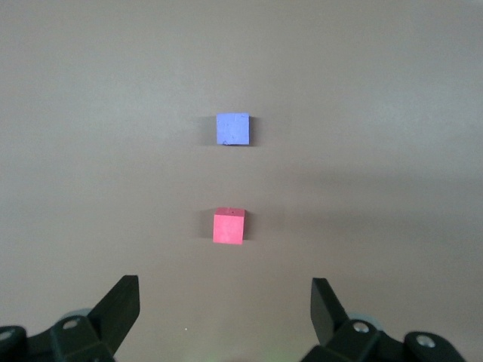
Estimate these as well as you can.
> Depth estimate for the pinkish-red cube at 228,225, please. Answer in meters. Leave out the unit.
0.59
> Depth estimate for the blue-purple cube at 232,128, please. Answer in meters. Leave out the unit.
0.56
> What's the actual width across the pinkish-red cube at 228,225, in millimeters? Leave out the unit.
64
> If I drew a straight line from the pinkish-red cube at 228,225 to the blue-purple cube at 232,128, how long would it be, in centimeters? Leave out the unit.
19
